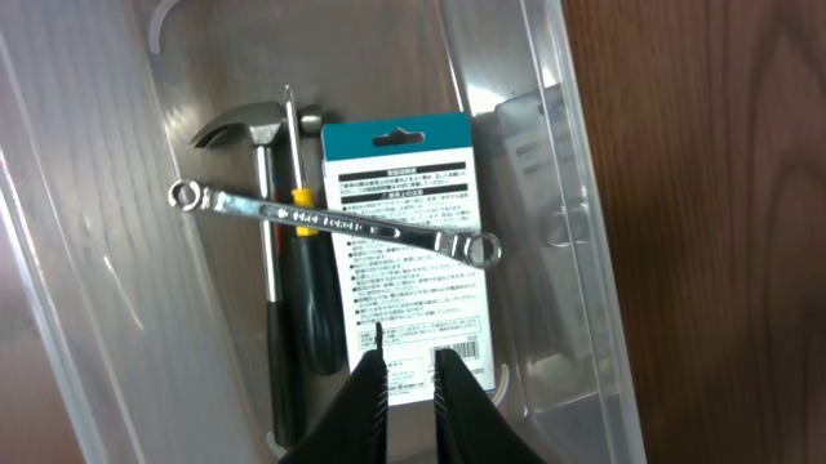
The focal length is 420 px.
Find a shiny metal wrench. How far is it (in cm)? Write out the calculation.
Position in the image: (471, 246)
Edges: (168, 194), (501, 253)
Apparent span = √((501 - 168)² + (253 - 194)²) = 338 px
Actual span ≈ 17.8 cm
Distance = focal length × actual span / apparent span = 420 × 17.8 / 338 = 22.1 cm
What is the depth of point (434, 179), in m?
0.212
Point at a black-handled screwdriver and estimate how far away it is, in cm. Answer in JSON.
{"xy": [316, 308], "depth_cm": 21.6}
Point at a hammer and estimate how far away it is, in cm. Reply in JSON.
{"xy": [260, 117], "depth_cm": 21.0}
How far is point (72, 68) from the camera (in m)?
0.215
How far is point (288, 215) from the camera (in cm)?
20.7
